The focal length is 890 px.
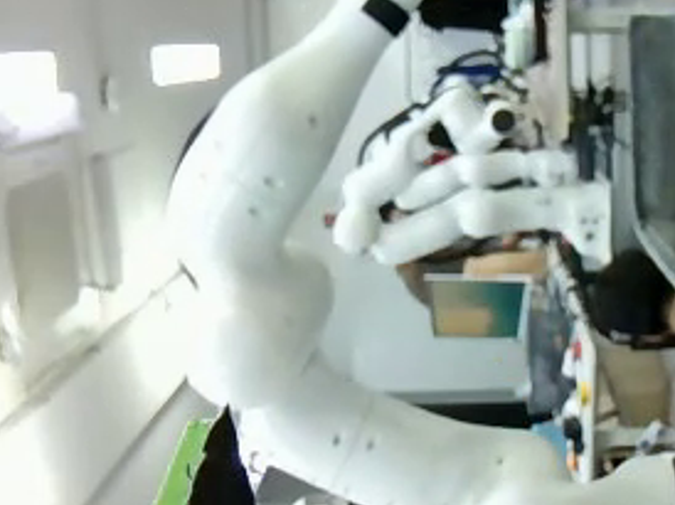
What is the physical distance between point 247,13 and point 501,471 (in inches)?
197.74

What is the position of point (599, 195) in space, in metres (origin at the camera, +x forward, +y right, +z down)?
(2.149, 0.644, -0.137)

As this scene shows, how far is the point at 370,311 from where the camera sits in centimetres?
525.6

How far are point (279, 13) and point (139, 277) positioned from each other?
7.889ft

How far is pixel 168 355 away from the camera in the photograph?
13.462ft

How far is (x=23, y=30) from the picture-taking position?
292.1 cm

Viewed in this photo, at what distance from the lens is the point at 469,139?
86.89 inches

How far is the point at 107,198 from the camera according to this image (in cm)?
356.9

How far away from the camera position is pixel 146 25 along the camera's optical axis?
398.2cm

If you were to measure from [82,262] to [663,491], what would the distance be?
284.3 centimetres

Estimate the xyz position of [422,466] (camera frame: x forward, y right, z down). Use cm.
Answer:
(87.2, 8.1, 21.2)

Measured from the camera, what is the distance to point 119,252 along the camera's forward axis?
3.682 m

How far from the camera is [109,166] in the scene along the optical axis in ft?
11.841

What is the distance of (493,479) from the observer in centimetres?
86.2

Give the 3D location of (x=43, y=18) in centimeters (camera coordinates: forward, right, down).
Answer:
(304.6, -107.2, -81.5)

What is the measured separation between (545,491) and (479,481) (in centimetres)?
7.2
